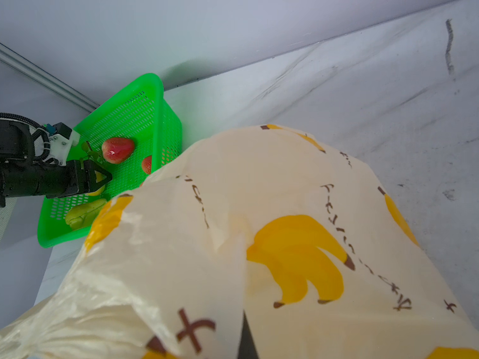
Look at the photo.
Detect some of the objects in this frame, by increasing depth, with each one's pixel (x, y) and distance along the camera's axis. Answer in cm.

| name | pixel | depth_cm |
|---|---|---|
| red apple | [146, 163] | 41.5 |
| green plastic basket | [139, 112] | 45.7 |
| yellow-green fruit | [80, 216] | 46.9 |
| red apple | [115, 150] | 49.1 |

